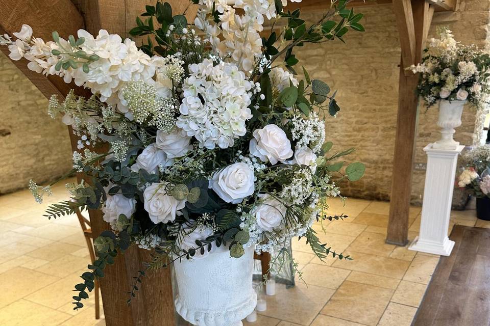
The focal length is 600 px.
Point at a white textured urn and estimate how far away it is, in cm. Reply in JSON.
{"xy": [448, 123], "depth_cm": 452.9}
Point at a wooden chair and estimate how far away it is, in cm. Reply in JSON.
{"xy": [92, 254], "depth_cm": 388.3}
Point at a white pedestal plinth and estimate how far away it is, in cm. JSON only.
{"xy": [437, 201], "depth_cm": 464.4}
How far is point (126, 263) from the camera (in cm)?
231.0
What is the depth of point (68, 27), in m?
2.152
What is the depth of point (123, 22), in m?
2.213
